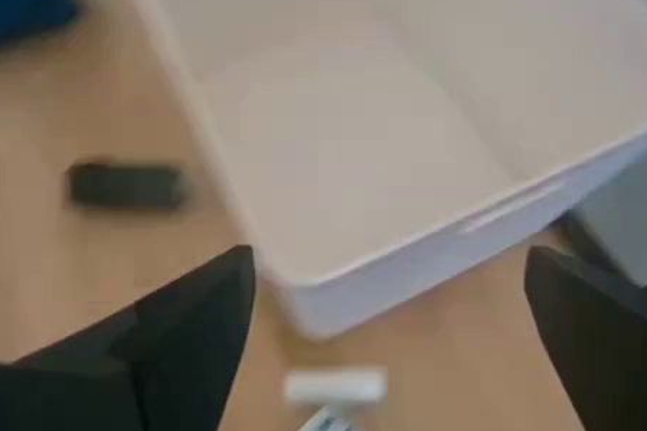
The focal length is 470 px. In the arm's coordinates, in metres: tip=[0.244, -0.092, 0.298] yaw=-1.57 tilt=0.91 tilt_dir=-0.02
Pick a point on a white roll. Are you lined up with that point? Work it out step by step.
White roll: at (330, 385)
Going straight down, the gripper lands at: (343, 414)
Gap right in the picture ≈ -0.011 m
Gap up in the picture ≈ 0.018 m
Picture right, in the arm's axes = (cos(yaw), sin(yaw)) = (cos(-1.57), sin(-1.57)) = (0.001, -1.000)
Picture up, in the arm's axes = (-sin(yaw), cos(yaw)) = (1.000, 0.001)
Move = gap right × picture right + gap up × picture up = -0.011 × (0.001, -1.000) + 0.018 × (1.000, 0.001) = (0.018, 0.011) m
Target = tip + move = (0.244, -0.092) + (0.018, 0.011) = (0.262, -0.081) m
Distance to move = √(0.018² + 0.011²) = 0.021 m
Lined up (within 0.02 m)? 0.021 ≥ 0.02, so no
